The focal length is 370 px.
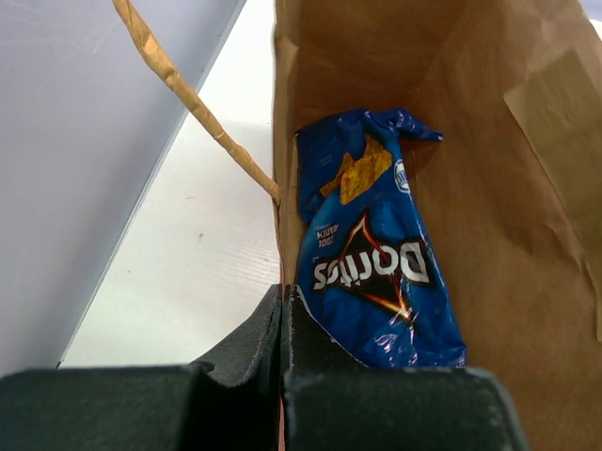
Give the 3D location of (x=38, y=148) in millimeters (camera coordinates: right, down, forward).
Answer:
(-229, -68, 308)

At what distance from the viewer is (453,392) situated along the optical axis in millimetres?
32

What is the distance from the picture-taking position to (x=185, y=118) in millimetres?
442

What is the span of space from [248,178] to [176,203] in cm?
8.6

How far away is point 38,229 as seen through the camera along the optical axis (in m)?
0.332

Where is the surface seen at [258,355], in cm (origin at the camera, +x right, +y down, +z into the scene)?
(-1.1, 2.7, 7.9)

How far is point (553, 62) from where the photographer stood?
0.677 feet

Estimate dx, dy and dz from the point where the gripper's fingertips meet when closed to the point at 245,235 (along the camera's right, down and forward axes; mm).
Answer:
(-58, -17, 251)

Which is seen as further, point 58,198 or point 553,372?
point 58,198

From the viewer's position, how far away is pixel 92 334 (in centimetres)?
36.9

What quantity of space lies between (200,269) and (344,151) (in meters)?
0.201

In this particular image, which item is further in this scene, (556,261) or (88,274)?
(88,274)

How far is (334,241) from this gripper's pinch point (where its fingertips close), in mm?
123

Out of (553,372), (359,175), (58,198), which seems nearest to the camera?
(553,372)

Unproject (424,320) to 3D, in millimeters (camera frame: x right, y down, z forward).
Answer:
(72, 56, 222)

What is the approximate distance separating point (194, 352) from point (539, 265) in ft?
1.016

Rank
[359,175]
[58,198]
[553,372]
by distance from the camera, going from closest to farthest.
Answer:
1. [553,372]
2. [359,175]
3. [58,198]

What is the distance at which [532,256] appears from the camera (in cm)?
23.8

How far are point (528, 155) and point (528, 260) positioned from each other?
0.069 meters

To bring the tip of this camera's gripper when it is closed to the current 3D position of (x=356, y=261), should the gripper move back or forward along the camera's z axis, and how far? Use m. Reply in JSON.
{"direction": "forward", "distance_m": 0.101}

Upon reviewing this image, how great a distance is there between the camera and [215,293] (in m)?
0.381

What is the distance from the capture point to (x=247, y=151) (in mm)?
428

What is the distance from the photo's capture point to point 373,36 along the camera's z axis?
267 mm

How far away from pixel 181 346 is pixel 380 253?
0.238 m

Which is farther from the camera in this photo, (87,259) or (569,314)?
(87,259)

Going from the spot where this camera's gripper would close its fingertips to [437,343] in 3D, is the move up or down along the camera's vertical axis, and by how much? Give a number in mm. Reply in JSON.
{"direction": "down", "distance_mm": 44}

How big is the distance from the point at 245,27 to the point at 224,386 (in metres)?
0.527
